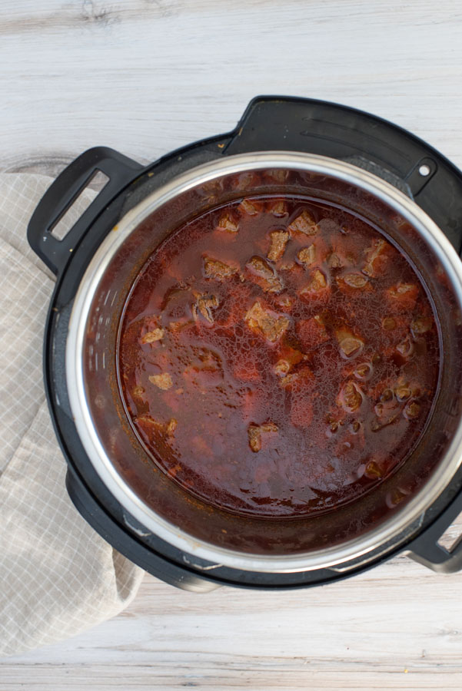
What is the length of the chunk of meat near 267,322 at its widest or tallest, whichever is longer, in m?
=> ~0.027 meters
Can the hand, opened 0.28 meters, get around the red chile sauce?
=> yep
